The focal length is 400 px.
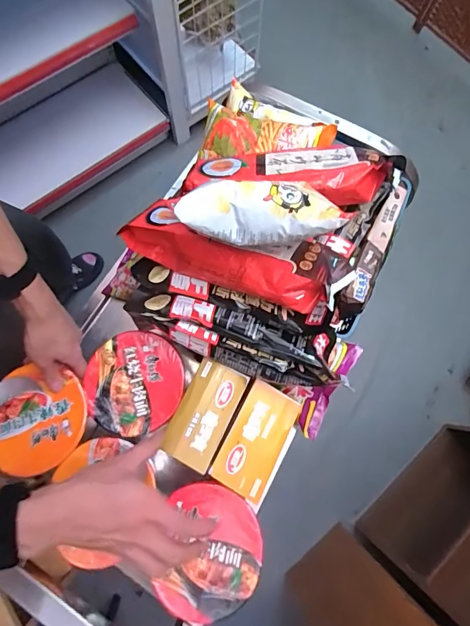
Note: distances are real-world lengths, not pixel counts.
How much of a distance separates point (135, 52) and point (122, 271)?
111.3cm

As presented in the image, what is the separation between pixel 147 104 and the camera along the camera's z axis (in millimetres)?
1324

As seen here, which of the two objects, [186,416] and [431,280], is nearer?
[186,416]

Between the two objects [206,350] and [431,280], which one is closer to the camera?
[206,350]

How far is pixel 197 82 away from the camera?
1233 mm

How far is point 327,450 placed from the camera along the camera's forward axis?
1317 millimetres

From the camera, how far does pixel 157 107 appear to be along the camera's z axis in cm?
133.0

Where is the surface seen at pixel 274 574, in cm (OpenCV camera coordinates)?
(10.4, 67.2, 122.9)

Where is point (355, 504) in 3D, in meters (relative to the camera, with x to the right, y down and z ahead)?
(0.334, 0.510, 1.248)

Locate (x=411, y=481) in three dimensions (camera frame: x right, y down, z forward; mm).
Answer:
(463, 419, 1164)

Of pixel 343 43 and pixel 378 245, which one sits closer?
pixel 378 245

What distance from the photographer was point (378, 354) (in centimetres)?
135.3

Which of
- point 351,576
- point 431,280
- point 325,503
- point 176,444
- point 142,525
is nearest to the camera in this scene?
point 142,525

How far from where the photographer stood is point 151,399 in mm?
553

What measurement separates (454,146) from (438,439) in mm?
1068

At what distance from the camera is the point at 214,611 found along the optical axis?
51.1cm

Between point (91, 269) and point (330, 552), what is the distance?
3.341 feet

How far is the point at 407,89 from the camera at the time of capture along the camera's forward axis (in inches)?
64.18

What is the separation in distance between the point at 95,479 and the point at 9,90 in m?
1.13

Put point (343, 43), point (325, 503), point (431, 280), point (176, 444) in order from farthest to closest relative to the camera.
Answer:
point (343, 43) > point (431, 280) > point (325, 503) > point (176, 444)

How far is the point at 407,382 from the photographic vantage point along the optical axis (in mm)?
1298

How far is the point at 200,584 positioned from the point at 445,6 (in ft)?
5.95

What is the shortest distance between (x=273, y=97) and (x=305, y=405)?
482 millimetres
